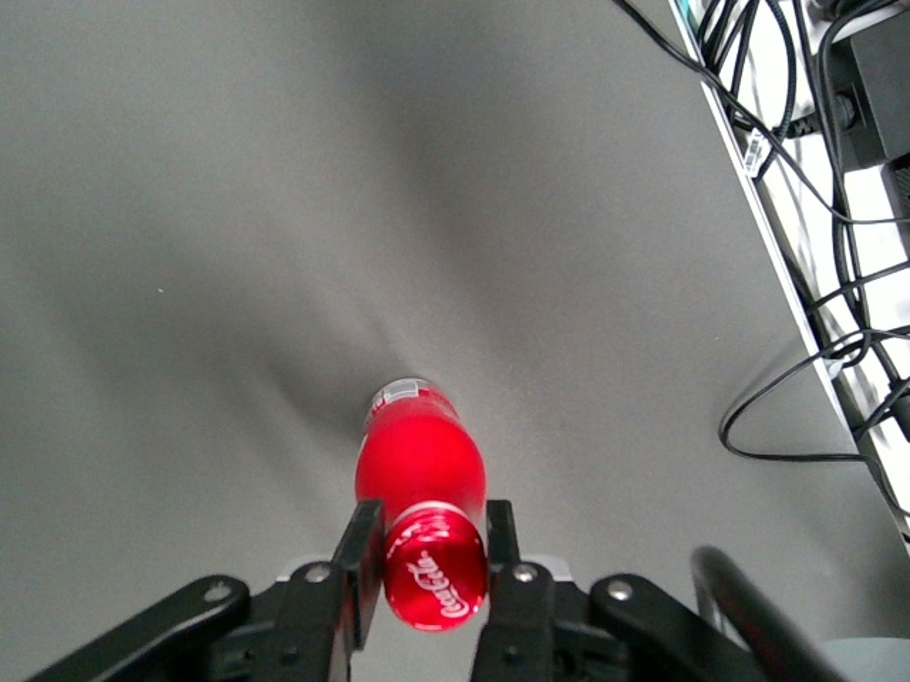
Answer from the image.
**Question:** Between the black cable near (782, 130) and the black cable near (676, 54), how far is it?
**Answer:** Straight line: 8.5 centimeters.

